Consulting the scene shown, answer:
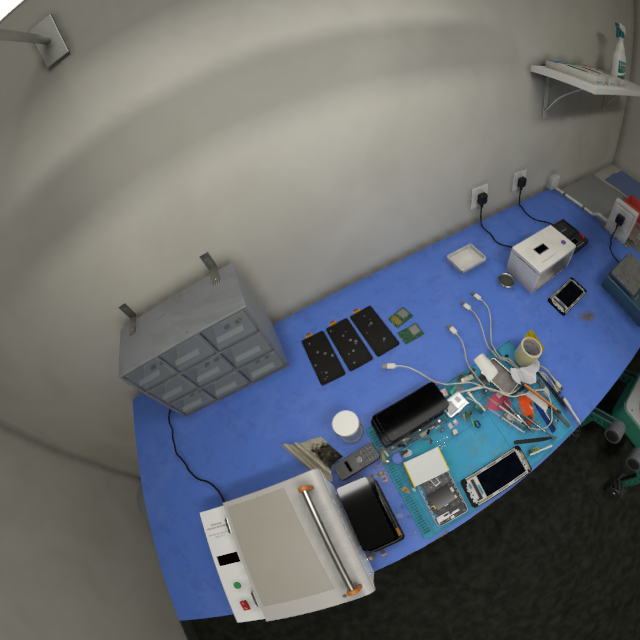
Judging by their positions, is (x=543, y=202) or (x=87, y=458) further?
(x=87, y=458)

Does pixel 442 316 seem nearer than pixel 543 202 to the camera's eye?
Yes

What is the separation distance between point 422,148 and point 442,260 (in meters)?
0.367

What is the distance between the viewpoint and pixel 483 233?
3.036 ft

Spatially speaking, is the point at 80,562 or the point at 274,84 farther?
the point at 80,562

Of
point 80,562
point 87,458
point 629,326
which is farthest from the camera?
point 87,458

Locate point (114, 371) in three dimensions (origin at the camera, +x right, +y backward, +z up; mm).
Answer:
(-653, -792, -164)

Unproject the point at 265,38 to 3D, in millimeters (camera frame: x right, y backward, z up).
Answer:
(-100, -372, 515)

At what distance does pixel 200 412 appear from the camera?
80.4 centimetres

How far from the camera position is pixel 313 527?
1.591ft

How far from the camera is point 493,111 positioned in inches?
25.30

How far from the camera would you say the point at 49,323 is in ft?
1.876

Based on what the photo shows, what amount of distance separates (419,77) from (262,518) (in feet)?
3.409

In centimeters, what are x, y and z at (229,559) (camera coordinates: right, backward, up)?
(-19.5, -48.3, -51.6)

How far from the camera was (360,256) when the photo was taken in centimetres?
88.4

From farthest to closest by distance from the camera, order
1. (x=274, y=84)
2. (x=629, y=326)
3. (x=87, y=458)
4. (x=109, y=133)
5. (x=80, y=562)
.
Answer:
(x=87, y=458)
(x=80, y=562)
(x=629, y=326)
(x=274, y=84)
(x=109, y=133)

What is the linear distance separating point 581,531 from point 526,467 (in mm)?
1050

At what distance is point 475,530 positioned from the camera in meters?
0.978

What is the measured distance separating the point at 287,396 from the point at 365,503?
345 millimetres

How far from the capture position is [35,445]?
2.662 feet

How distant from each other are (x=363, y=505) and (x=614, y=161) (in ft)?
7.618

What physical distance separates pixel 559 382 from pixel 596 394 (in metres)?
0.126

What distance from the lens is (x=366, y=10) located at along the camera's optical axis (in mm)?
370
